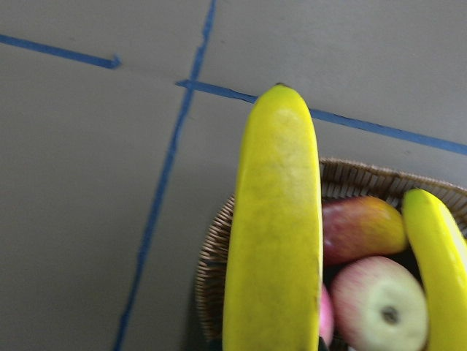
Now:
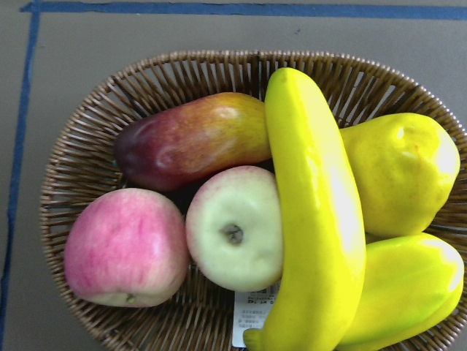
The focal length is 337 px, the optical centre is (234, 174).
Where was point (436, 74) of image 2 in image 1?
out of view
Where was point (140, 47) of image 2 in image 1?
hidden
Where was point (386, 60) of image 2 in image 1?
out of view
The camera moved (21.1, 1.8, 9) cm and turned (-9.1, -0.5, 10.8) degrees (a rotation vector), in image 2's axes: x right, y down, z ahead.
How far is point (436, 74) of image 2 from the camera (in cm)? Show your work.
Same point in image 1: out of view, so can't triangulate
Depth ≈ 23.7 cm
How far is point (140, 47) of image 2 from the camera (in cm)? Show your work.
Same point in image 1: hidden, so can't triangulate
Depth ≈ 27.0 cm
